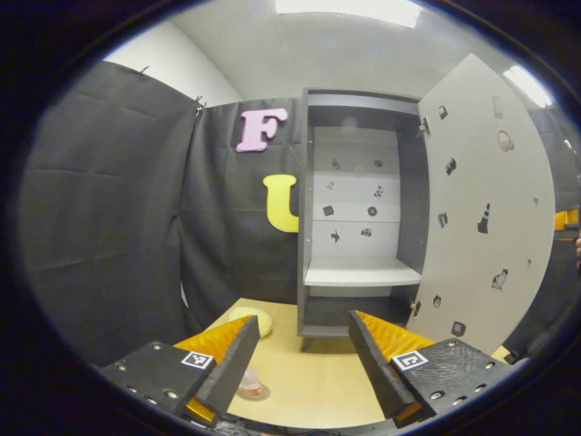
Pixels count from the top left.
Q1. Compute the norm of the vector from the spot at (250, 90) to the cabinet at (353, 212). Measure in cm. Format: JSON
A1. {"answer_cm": 249.5}

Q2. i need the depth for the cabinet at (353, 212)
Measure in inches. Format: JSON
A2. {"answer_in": 29.7}

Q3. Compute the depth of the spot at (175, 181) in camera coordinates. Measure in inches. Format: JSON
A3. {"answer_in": 37.2}

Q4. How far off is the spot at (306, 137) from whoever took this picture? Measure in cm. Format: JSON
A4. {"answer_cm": 48.1}

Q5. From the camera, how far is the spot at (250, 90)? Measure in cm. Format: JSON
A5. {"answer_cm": 206.4}

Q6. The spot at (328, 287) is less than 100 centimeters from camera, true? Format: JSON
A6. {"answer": true}

